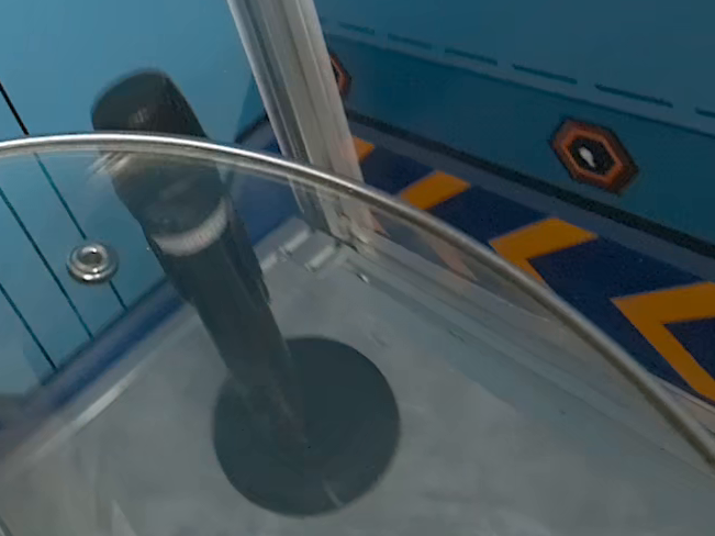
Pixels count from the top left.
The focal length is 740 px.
Prompt: From the viewpoint of this shot, is the surface at [550, 146] under 300 mm away? (Y/N)
Response: N

Prompt: What depth does the camera see the surface at [663, 96] at? No need to be exact.
Response: approximately 413 mm

Prompt: quick check: the surface at [392, 69] or the surface at [702, 244] closer to cam?
Response: the surface at [702, 244]

Prompt: Which is further off, the surface at [659, 84] or the surface at [241, 75]?
Response: the surface at [241, 75]

